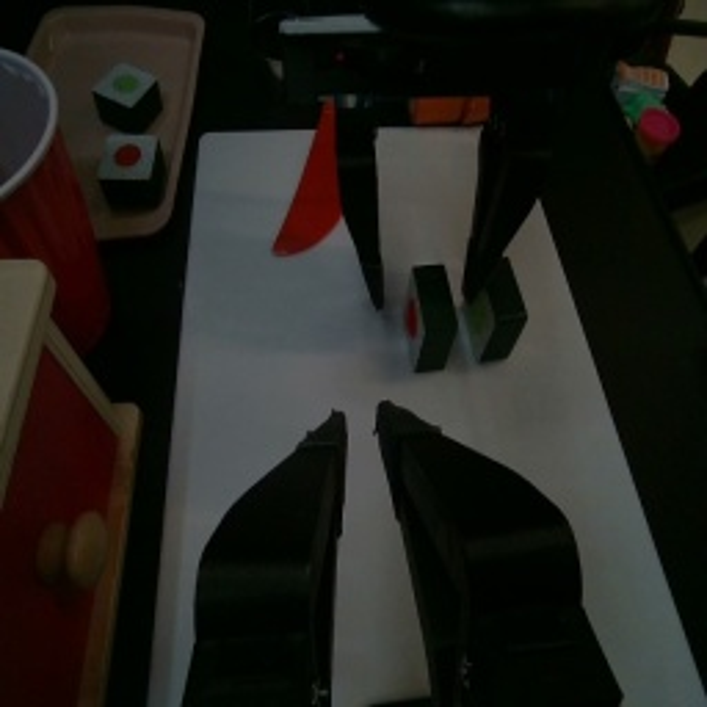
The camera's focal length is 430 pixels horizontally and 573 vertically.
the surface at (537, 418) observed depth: 25.3 cm
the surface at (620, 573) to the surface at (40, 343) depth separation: 7.1 cm
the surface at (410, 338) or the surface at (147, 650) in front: the surface at (147, 650)
